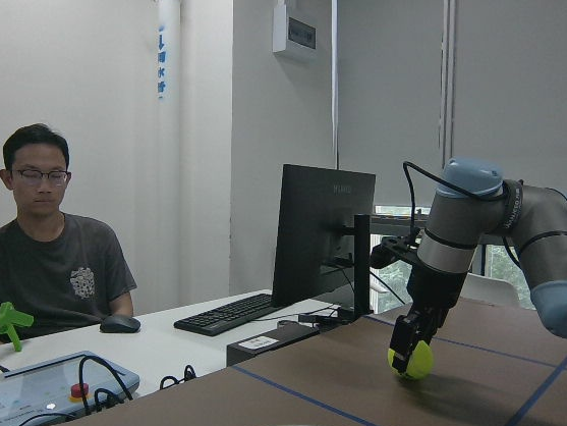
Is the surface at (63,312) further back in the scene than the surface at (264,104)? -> no
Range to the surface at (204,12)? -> Looking through the camera, the surface at (204,12) is about 2.48 meters away.
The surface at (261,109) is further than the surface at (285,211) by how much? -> The additional distance from the camera to the surface at (261,109), beyond the surface at (285,211), is 1.51 meters.
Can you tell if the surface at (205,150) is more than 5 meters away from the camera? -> no
